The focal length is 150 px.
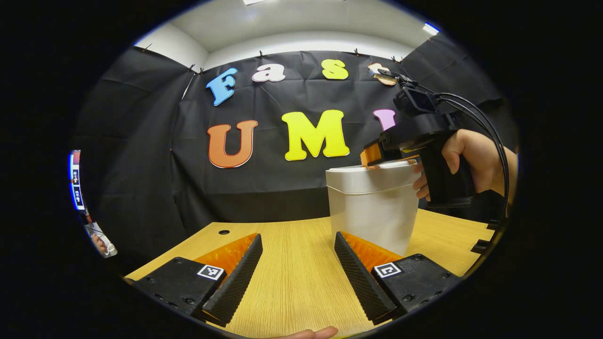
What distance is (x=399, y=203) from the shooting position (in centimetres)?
24.4

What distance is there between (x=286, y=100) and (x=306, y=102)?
0.116 metres

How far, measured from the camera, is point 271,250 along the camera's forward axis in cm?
42.8

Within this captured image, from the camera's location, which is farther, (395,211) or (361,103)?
(361,103)

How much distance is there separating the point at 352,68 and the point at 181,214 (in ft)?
4.979

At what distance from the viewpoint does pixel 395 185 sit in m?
0.237

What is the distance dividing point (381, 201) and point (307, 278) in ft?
0.864

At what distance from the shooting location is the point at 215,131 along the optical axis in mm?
702

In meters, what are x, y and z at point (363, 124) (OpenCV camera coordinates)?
(0.359, -0.306, 0.751)

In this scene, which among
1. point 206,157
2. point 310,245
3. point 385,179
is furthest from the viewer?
point 206,157

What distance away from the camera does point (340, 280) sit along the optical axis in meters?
0.254

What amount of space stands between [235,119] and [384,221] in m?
0.833

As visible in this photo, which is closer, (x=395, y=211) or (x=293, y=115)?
(x=395, y=211)

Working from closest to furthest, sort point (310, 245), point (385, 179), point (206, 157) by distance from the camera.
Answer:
1. point (385, 179)
2. point (310, 245)
3. point (206, 157)

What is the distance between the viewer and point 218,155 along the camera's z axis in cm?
69.5

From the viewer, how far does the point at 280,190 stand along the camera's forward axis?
71.7cm

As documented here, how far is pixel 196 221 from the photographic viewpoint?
65.8cm

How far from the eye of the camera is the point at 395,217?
0.812ft

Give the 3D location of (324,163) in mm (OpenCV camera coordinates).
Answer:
(124, -52, 756)

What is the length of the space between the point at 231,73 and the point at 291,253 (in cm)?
117.7

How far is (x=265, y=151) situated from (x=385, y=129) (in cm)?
65.7

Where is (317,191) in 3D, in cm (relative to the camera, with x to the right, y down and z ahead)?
(8.9, 10.6, 73.9)
